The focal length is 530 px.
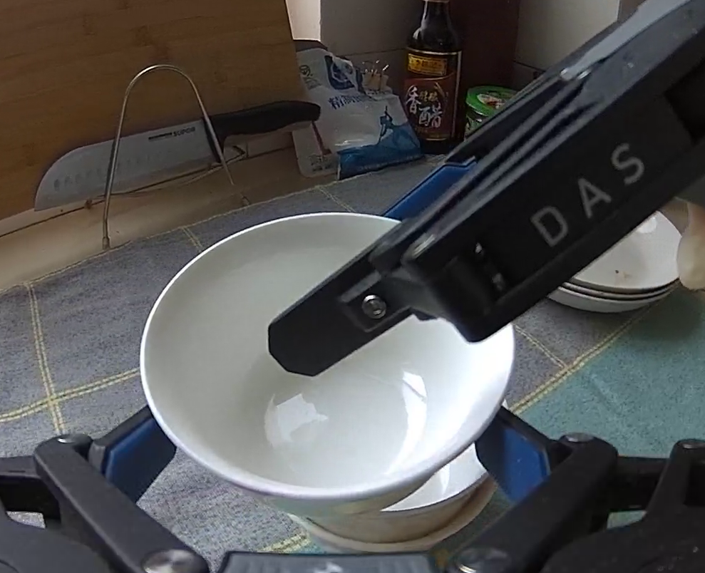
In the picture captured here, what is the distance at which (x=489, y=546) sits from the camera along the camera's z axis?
64 mm

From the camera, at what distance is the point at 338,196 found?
1.726 ft

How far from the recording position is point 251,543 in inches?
9.12

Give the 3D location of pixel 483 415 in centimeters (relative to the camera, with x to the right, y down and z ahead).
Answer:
(3.1, 3.1, 12.1)

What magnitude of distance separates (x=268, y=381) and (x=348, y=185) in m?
0.396

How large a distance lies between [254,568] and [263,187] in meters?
0.511

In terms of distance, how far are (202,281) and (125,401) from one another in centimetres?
17.1

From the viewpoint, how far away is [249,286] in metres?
0.183

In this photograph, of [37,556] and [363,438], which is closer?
[37,556]

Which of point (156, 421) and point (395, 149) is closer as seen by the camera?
point (156, 421)

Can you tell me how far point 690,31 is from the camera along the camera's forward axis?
6.3cm

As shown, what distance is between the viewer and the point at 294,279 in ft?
0.623

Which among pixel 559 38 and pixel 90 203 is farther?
pixel 559 38

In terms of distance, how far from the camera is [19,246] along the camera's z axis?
0.443m

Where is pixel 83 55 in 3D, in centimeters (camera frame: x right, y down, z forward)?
(-23.4, -20.3, 39.2)

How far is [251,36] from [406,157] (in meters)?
0.217

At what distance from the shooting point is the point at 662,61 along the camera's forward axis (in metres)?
0.062
